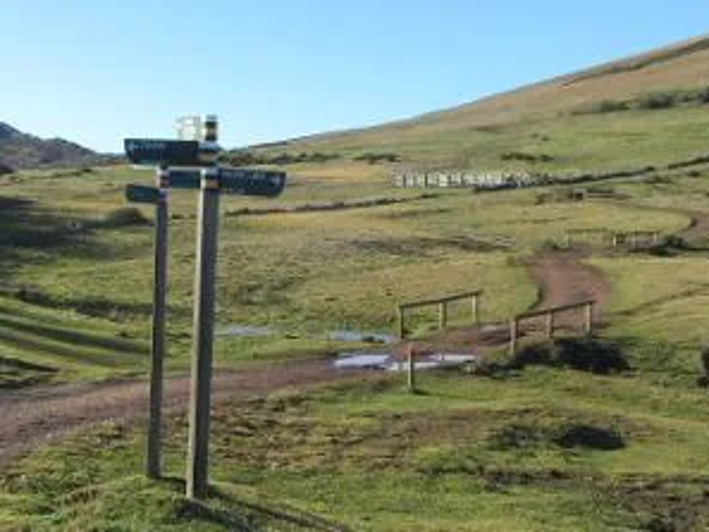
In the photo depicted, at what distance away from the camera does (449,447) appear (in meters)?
23.1

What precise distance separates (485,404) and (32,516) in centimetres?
1596

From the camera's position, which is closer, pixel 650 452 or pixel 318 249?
pixel 650 452

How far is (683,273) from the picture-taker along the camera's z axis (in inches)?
1997

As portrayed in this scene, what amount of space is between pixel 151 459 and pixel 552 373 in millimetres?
19564

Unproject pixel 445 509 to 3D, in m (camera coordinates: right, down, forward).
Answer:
(1.45, 3.93, 18.30)

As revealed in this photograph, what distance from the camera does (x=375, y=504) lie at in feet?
59.1

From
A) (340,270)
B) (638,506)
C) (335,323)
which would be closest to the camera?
(638,506)

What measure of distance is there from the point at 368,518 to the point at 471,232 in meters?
57.6

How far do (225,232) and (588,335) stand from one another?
137ft

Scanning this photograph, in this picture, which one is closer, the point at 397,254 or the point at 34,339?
the point at 34,339

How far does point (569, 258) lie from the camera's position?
192 feet

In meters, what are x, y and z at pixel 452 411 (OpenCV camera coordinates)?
(2.25, 3.38, 26.40)

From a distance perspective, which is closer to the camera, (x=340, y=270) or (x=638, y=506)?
(x=638, y=506)

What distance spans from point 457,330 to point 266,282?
17661mm

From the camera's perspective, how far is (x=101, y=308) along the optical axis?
49851 millimetres

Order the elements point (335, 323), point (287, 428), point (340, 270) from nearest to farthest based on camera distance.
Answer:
point (287, 428)
point (335, 323)
point (340, 270)

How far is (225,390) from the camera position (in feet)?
95.0

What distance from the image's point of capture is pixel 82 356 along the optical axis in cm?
3432

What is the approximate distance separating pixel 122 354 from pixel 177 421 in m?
12.5

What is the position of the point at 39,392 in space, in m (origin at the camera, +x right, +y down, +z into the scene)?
(-7.51, 3.02, 26.57)

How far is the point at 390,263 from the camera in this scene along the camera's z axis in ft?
203

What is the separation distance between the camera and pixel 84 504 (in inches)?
521
